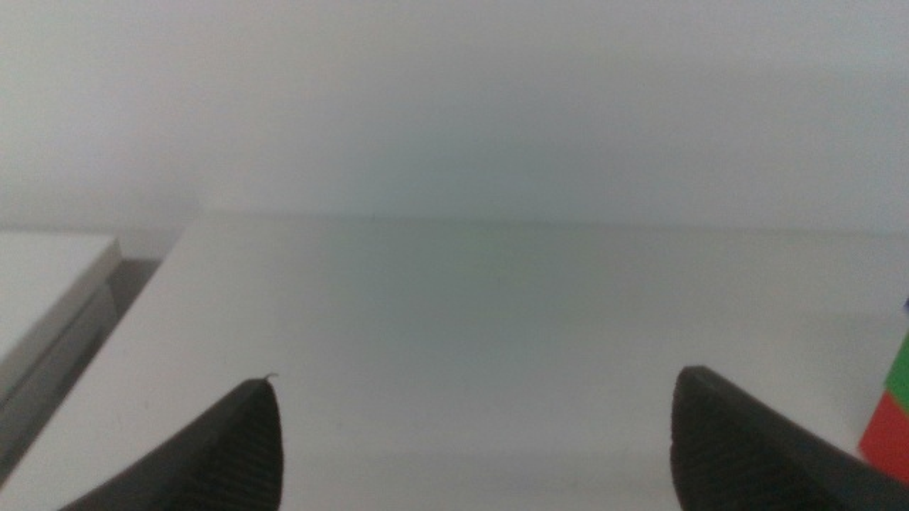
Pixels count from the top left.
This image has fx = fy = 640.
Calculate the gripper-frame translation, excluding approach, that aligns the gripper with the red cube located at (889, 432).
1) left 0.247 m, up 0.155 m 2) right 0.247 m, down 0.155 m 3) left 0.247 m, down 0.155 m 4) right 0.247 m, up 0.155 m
2) right 0.247 m, down 0.155 m
